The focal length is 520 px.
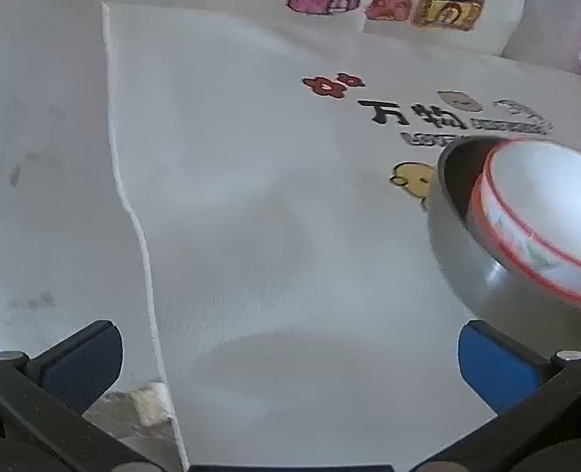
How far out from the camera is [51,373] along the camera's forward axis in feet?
0.33

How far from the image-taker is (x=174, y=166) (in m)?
0.26

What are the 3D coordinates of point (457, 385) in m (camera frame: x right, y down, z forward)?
(0.066, 0.060, 0.195)

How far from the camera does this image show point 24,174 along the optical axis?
487 mm

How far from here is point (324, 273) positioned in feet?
0.73

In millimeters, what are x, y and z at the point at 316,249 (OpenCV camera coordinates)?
(12, 6, 233)

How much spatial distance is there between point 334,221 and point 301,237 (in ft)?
0.08

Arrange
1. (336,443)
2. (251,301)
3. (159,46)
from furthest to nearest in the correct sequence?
(159,46) > (251,301) > (336,443)

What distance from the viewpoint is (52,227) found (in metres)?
0.54

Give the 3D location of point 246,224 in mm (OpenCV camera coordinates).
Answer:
(-20, -5, 234)

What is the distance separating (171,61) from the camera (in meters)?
0.34

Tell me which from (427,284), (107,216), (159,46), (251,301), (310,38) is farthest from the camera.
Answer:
(107,216)

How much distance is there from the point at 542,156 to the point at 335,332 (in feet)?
0.42

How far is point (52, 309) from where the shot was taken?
0.63 metres

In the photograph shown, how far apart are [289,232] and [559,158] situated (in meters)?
0.14

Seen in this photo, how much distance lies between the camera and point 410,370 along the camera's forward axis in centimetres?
19.5

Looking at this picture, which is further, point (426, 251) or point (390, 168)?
point (390, 168)

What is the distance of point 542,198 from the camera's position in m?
0.22

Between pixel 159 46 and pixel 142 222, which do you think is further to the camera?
pixel 159 46

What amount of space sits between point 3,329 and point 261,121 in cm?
53.0

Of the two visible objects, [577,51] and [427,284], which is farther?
[577,51]

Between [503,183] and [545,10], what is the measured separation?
0.46 metres

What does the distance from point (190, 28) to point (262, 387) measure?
1.026ft
